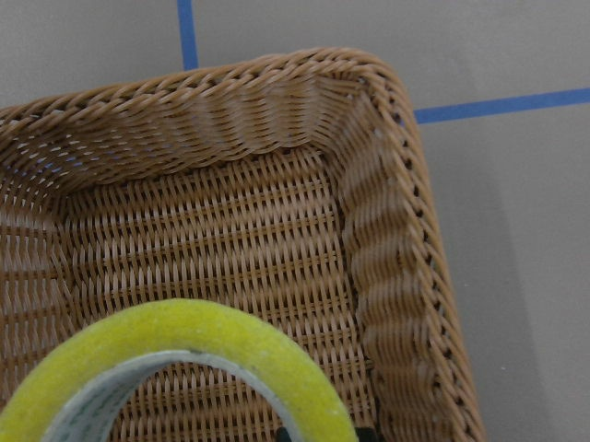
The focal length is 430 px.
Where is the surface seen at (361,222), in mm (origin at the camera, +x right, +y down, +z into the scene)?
(38, 0, 243)

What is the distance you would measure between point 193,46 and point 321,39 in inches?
3.49

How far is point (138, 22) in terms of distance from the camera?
29.9cm

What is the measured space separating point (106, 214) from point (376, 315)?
177 millimetres

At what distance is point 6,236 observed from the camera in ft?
0.78

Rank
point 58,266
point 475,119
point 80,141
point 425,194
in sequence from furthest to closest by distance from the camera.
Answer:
1. point 475,119
2. point 58,266
3. point 80,141
4. point 425,194

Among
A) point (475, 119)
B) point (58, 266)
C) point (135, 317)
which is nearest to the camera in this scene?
point (135, 317)

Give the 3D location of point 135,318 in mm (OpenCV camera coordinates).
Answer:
(-44, 26, 118)

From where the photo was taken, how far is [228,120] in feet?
0.79

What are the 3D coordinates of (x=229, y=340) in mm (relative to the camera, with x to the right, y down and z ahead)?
(-18, 31, 114)

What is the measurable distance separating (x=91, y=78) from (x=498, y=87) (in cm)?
27.7

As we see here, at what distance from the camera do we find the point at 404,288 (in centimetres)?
21.7

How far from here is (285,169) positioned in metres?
0.27

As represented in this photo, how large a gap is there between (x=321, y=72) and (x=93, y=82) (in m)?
0.17

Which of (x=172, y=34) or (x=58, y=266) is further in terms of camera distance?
(x=172, y=34)

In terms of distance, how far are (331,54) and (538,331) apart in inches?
8.30

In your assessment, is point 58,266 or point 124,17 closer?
point 58,266

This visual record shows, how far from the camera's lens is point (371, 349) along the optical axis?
243 millimetres

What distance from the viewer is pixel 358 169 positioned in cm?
24.4

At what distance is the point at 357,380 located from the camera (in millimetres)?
248

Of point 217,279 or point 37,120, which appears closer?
point 37,120

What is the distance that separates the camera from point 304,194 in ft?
0.88

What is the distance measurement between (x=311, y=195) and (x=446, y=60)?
0.13 m
